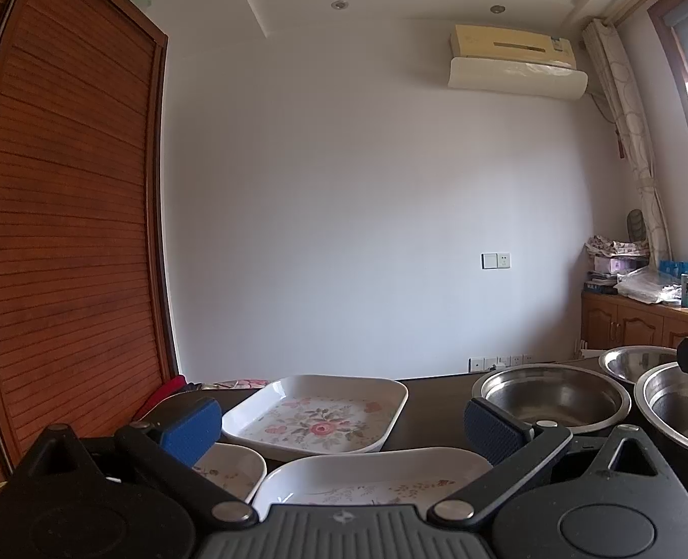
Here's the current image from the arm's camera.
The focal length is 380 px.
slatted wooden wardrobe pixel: x=64, y=247
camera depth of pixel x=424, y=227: 1.92 m
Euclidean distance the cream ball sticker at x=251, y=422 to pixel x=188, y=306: No cream ball sticker in this image
